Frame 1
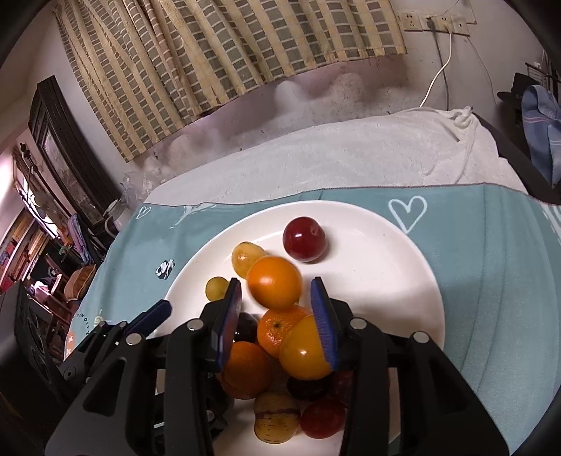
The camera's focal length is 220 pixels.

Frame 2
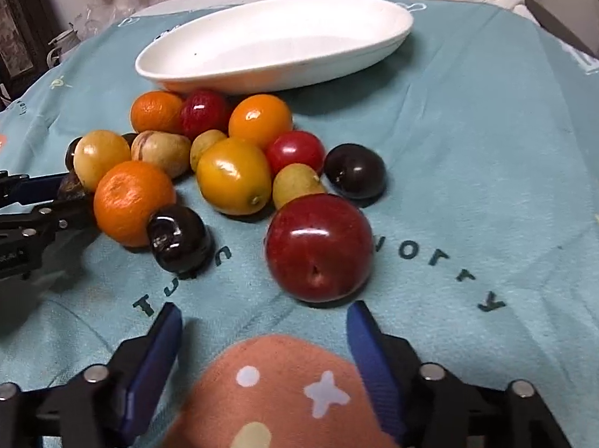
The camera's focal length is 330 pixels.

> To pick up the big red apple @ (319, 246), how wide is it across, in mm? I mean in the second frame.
The width of the big red apple @ (319, 246) is 41mm.
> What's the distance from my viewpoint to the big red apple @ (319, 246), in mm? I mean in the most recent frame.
The estimated depth of the big red apple @ (319, 246) from the camera is 112mm.
